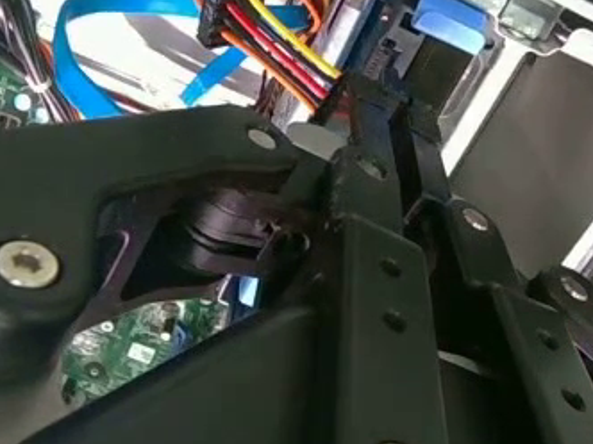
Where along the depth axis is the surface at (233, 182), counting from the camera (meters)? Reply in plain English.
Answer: The distance between the lens and the surface at (233, 182) is 0.108m.
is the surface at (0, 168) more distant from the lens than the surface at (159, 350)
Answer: No.
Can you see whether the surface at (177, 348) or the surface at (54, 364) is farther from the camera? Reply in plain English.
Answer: Of the two, the surface at (177, 348) and the surface at (54, 364), the farther is the surface at (177, 348).
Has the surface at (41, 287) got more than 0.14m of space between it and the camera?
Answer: No.
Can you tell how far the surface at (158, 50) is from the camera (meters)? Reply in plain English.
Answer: The camera's distance to the surface at (158, 50) comes out to 0.335m.
